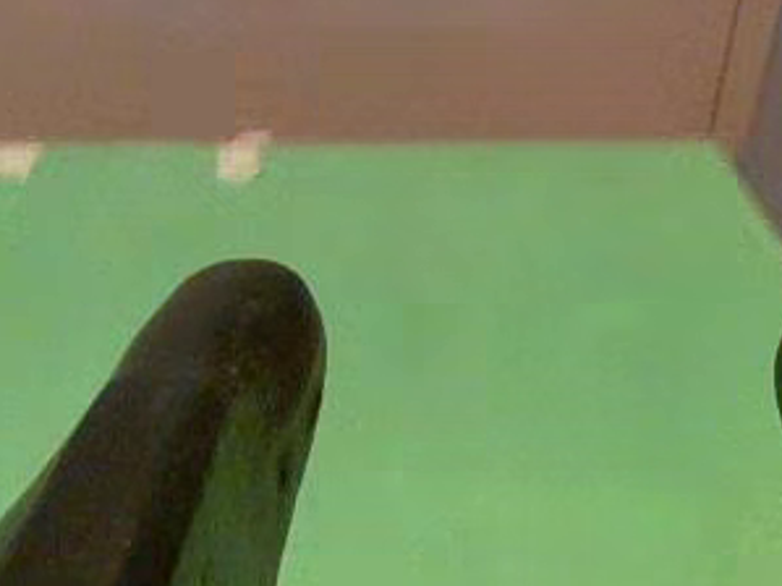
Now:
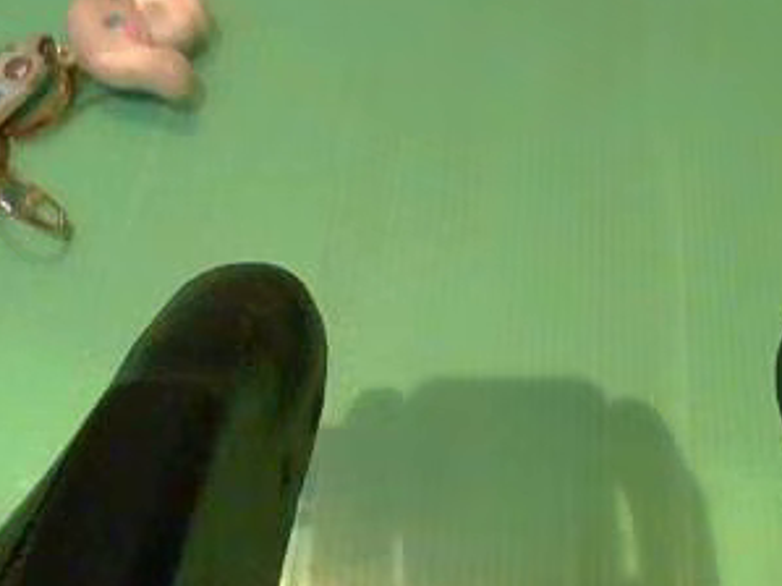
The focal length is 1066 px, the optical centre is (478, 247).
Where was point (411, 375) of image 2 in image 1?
out of view
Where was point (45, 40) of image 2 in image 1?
out of view
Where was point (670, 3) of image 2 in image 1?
[513, 548]
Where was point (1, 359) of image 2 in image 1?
out of view
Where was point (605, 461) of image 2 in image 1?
out of view
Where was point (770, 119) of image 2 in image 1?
out of view
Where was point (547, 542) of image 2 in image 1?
out of view
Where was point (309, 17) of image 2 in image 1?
out of view
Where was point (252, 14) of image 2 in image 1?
out of view
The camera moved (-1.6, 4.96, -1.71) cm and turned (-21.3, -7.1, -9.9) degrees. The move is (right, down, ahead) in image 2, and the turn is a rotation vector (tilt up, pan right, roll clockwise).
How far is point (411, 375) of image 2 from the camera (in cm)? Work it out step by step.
Same point in image 1: out of view, so can't triangulate
Depth ≈ 24.7 cm
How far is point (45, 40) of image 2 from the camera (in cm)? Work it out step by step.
Same point in image 1: out of view, so can't triangulate
Depth ≈ 28.1 cm
